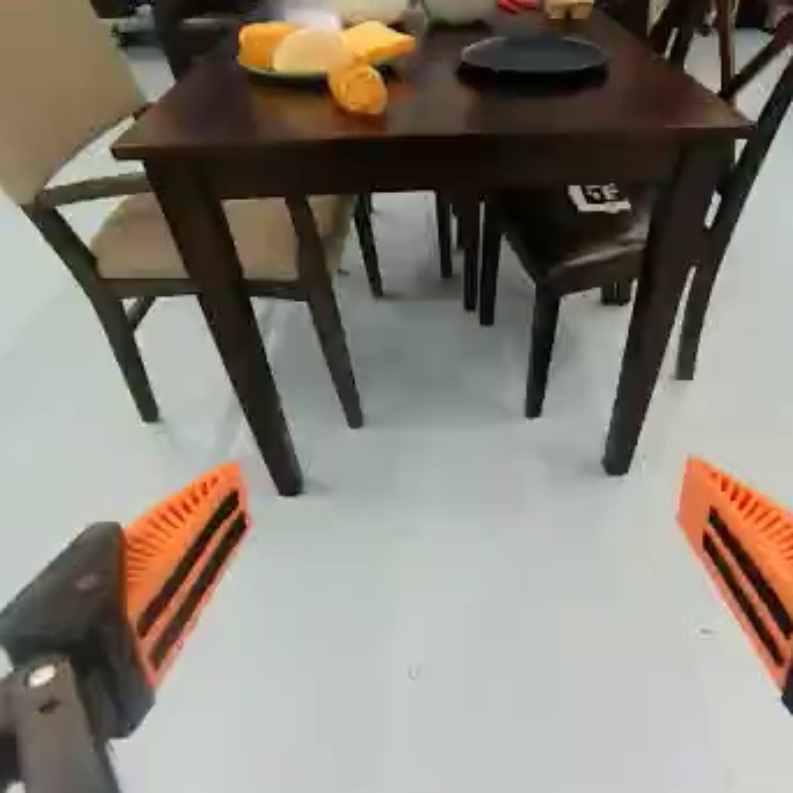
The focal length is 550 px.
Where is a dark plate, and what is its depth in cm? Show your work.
Pixel: (522, 54)
Edge pixels: (462, 57), (606, 57)
Size in the image = 606 − 462 = 144 px
Physical size ≈ 23.7 cm
Depth = focal length × physical size ÷ size in the image = 550 × 23.7 ÷ 144 = 90.5 cm
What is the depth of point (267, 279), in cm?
97.7
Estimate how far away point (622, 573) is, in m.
1.033
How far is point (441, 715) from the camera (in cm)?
86.5
